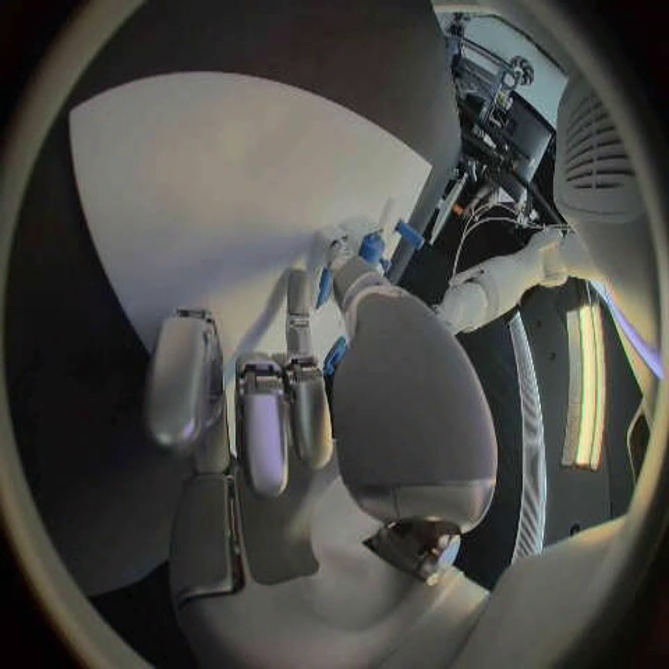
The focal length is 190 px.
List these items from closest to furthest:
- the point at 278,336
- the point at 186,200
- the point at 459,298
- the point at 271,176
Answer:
the point at 186,200 < the point at 271,176 < the point at 278,336 < the point at 459,298

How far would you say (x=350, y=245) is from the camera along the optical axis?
0.14 metres

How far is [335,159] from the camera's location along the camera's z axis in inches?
3.65

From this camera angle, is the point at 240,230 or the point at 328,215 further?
the point at 328,215

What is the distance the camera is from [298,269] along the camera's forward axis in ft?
0.42

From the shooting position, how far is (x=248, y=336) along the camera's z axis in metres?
0.12

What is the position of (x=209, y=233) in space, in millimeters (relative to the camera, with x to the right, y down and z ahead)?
(-48, -32, 62)

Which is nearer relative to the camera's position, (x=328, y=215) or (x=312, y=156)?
(x=312, y=156)

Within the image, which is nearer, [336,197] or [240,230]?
[240,230]

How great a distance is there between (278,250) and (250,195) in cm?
3.5

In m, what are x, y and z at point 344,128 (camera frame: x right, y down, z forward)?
(0.009, -0.094, 0.083)

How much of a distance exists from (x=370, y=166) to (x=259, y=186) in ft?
0.32

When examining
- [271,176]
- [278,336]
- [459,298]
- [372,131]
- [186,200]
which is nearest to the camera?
[186,200]

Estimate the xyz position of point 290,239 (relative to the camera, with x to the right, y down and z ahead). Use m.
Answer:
(-0.023, -0.045, 0.105)

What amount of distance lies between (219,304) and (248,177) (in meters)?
0.05

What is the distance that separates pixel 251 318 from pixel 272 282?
2.3 cm

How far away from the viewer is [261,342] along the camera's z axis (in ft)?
0.47

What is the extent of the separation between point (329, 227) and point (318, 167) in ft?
0.14

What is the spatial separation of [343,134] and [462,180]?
161.5 centimetres

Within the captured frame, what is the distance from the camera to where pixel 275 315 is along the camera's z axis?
139 mm

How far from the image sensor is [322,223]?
121mm

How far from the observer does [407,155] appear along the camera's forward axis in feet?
0.52

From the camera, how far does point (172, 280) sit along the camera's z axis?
0.189 ft
